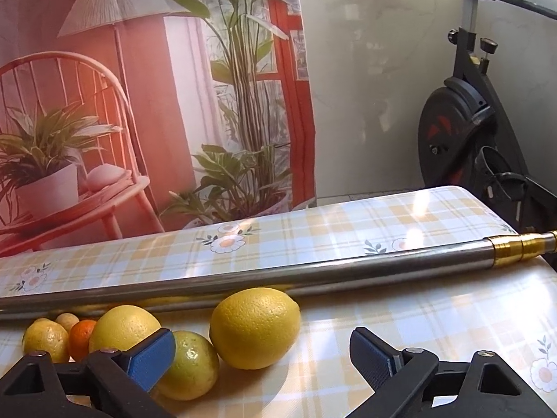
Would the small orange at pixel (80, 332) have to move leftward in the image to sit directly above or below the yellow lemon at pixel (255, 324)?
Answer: no
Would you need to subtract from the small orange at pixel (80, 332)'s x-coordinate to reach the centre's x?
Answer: no
